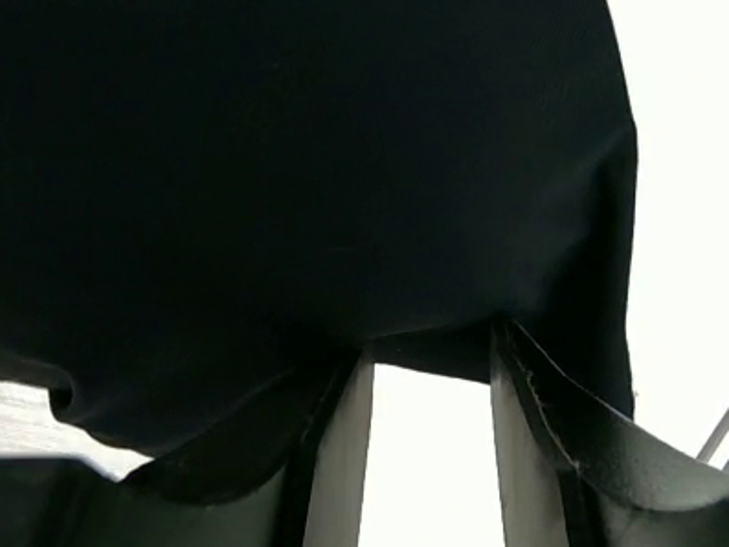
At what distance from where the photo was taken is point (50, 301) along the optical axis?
160 mm

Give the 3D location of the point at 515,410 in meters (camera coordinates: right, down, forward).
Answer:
(0.020, 0.018, 0.095)

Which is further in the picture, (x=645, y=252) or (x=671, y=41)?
(x=645, y=252)

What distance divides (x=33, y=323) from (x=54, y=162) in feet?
0.115

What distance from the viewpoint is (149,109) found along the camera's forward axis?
0.515ft

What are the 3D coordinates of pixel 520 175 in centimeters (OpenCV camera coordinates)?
(3.8, -2.4, 17.2)

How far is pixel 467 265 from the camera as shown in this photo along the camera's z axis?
0.168 metres

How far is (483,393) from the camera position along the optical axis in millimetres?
220

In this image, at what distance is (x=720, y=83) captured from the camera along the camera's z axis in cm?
20.1

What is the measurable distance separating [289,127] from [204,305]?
44 millimetres

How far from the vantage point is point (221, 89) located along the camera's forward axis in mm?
159

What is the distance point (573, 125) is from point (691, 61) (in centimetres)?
4.9

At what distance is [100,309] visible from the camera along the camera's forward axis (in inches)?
6.31

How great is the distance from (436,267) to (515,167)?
0.031m

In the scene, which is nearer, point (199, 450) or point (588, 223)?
point (199, 450)

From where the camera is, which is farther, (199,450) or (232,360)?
(232,360)

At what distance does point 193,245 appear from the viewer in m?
0.161

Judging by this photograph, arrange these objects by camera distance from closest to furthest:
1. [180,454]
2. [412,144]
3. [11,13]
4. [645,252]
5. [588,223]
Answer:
[180,454], [11,13], [412,144], [588,223], [645,252]

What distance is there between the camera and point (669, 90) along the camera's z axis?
0.197m

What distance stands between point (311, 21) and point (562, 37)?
6.4 cm

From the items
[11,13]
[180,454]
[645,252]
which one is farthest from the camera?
[645,252]

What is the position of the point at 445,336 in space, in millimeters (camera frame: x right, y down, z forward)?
(19, 15, 170)
